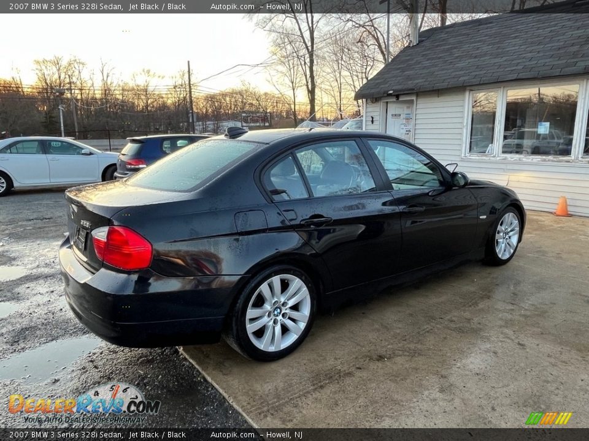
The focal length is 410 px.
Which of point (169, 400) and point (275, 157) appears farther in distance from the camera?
point (275, 157)

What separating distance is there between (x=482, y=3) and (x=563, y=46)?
20796 mm

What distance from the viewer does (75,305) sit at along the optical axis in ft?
8.64

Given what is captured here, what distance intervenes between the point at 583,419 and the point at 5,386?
3.44 meters

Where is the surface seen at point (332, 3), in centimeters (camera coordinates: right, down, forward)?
(224, -1272, 2388)

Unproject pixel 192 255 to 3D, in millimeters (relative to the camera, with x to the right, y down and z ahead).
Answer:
(-598, 204, 2402)

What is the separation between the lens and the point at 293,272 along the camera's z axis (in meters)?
2.81

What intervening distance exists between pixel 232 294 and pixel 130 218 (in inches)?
29.7

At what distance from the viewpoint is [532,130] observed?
8211 millimetres

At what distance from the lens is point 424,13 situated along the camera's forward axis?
24.4 meters

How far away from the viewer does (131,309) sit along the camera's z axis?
230cm

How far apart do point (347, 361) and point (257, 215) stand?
1194 mm

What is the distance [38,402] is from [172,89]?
4955 cm

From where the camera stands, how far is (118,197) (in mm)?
2670

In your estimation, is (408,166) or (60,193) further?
(60,193)

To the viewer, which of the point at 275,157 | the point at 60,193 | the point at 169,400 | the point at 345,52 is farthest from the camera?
the point at 345,52

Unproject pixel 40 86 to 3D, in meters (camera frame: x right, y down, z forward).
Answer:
(-29.41, -15.61, 47.31)

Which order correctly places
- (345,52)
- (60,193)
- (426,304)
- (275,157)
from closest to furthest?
(275,157)
(426,304)
(60,193)
(345,52)

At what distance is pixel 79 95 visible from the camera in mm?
49344

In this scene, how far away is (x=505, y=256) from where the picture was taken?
470 cm

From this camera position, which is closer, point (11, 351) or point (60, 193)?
point (11, 351)

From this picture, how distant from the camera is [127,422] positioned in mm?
2270

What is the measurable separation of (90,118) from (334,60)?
3262 cm
